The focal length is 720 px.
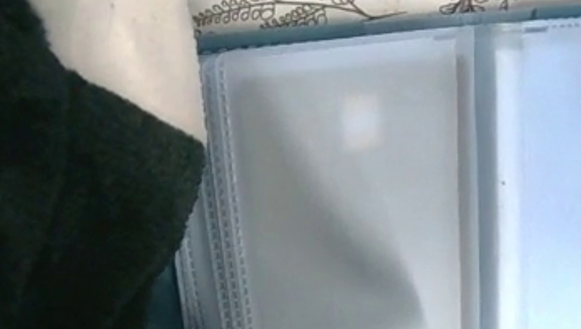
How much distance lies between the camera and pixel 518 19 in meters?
0.17

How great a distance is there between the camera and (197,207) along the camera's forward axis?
0.14 meters

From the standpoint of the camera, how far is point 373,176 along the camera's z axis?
156 millimetres

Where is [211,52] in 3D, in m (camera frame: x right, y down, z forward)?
(-0.015, -0.021, 0.141)

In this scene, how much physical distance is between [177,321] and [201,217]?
23 millimetres

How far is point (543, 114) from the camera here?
167 millimetres

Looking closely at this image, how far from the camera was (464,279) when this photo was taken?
6.57 inches

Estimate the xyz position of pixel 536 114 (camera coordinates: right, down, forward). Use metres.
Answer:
(0.058, -0.012, 0.166)

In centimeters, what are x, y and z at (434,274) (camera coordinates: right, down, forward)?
(3.4, 2.6, 16.4)

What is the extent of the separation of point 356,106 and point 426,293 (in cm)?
4.7

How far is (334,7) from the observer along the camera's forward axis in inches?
6.15

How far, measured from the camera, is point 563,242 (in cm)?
17.4

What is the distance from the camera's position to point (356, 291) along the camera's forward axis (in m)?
0.16

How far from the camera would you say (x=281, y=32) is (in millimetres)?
150
